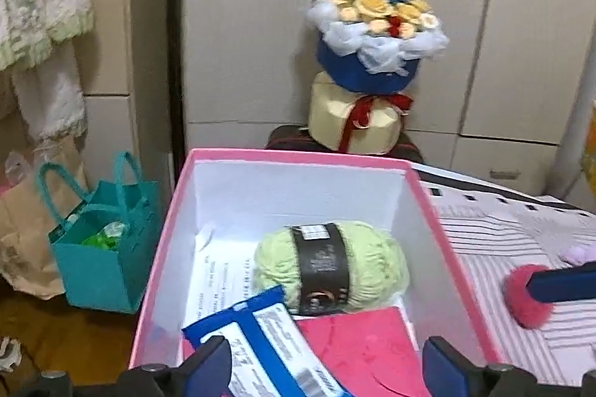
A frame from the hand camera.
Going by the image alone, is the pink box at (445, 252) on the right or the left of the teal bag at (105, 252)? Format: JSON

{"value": "right"}

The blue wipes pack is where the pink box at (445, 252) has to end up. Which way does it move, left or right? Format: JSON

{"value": "left"}

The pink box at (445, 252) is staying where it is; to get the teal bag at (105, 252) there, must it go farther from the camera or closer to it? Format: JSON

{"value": "closer"}

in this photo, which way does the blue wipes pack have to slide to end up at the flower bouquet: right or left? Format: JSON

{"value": "right"}

